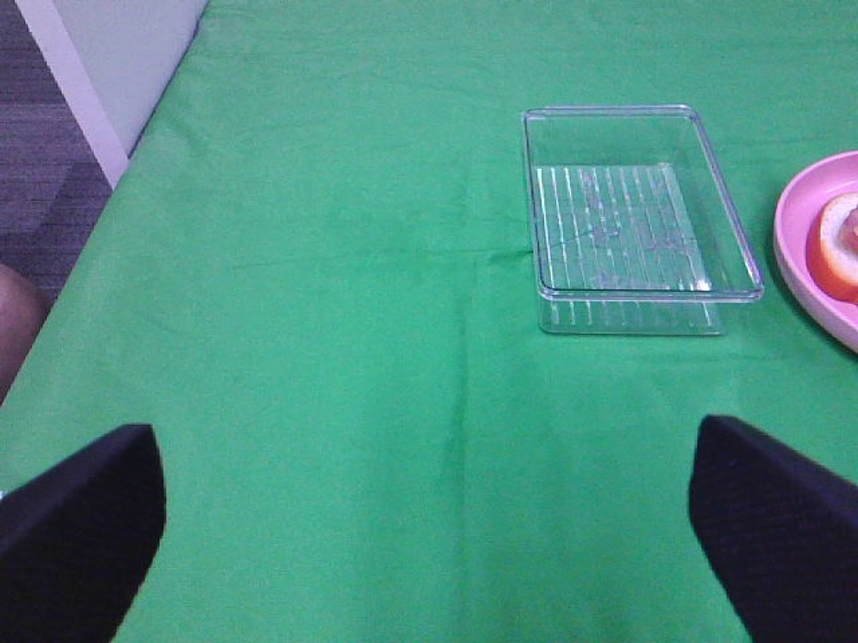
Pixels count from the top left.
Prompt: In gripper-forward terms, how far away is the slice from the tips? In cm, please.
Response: 32.2

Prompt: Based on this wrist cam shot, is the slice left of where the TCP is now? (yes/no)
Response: no

